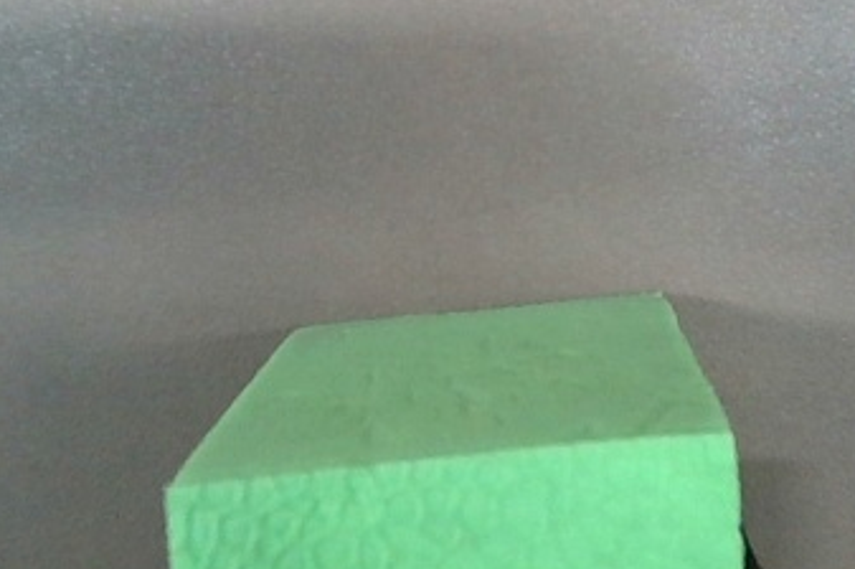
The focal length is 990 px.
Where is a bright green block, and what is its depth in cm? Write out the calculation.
Location: (498, 481)
Edge pixels: (169, 514), (736, 475)
Span in the image = √((736 - 169)² + (514 - 475)²) = 568 px
Actual span ≈ 6.0 cm
Depth = focal length × actual span / span in the image = 990 × 6.0 / 568 = 10.5 cm
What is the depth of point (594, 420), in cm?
11.2
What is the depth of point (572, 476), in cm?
10.5
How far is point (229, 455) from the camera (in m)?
0.110
